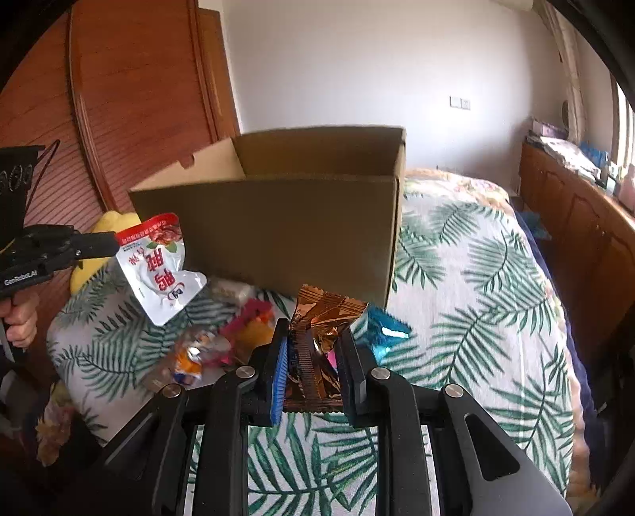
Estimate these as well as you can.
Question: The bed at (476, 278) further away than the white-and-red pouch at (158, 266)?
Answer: Yes

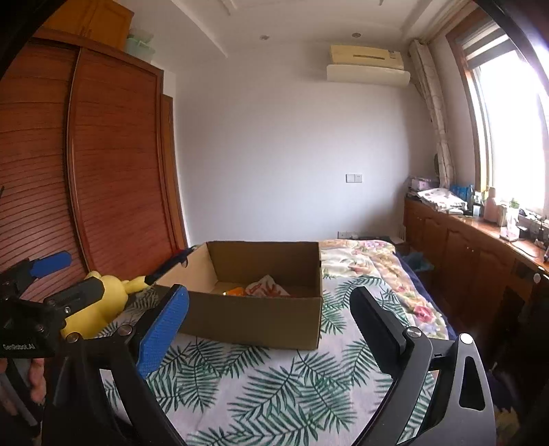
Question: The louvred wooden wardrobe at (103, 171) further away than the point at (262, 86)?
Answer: No

